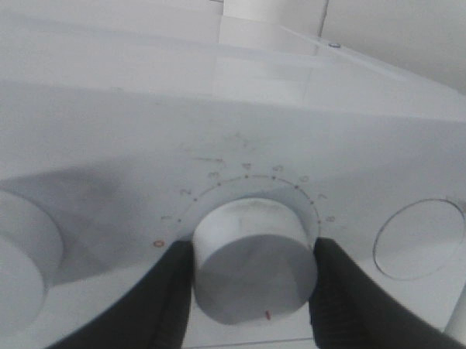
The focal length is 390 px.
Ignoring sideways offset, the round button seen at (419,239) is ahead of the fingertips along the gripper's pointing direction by 0.013 metres.
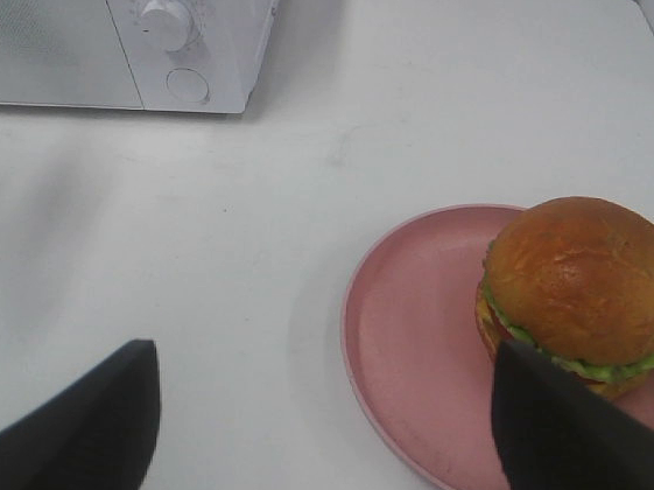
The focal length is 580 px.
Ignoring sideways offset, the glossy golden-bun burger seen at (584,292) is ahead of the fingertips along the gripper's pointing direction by 0.166 metres.
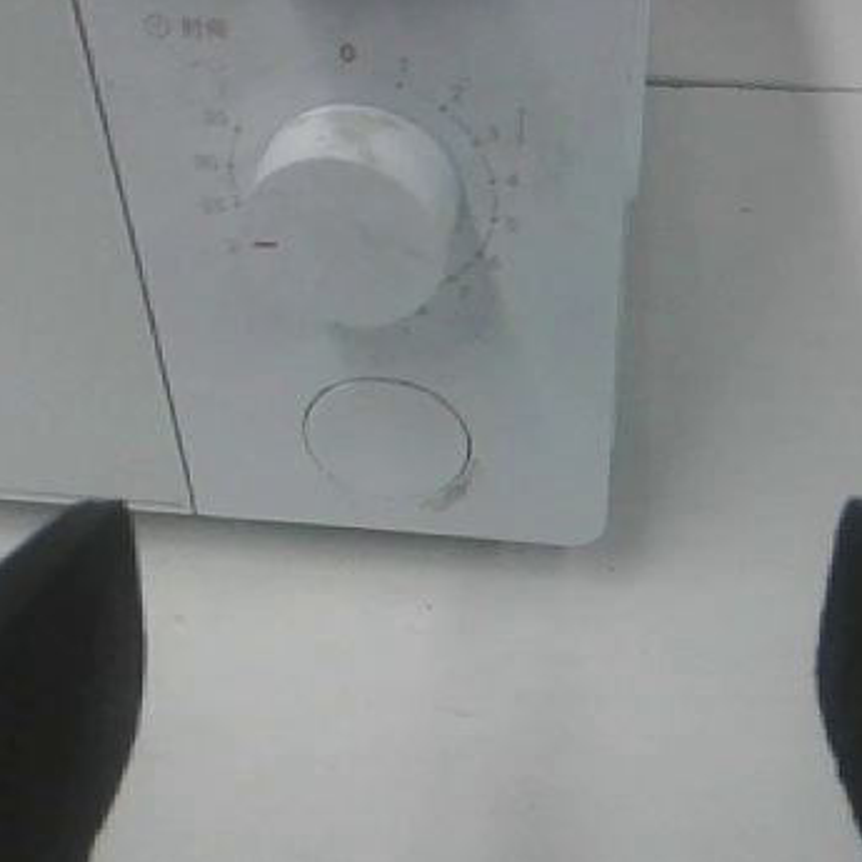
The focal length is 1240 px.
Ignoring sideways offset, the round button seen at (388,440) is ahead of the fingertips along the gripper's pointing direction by 0.132 metres.
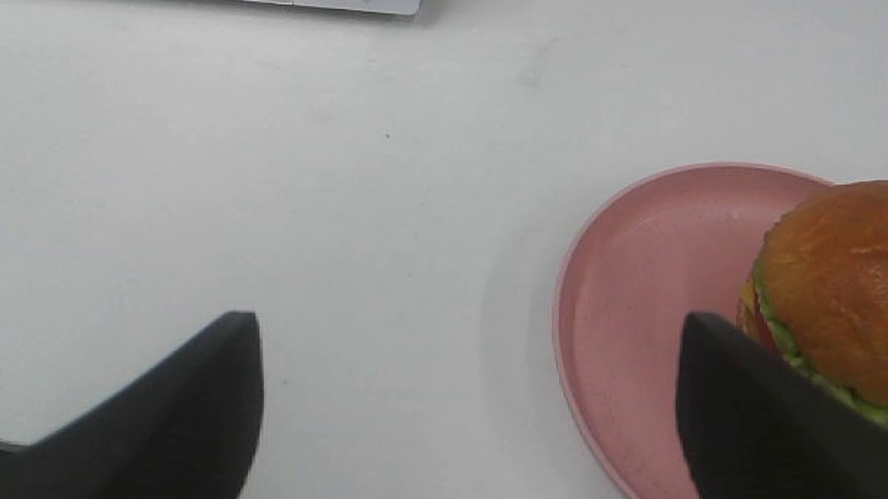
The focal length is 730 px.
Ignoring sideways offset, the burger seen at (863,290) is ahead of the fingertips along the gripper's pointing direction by 0.157 metres.
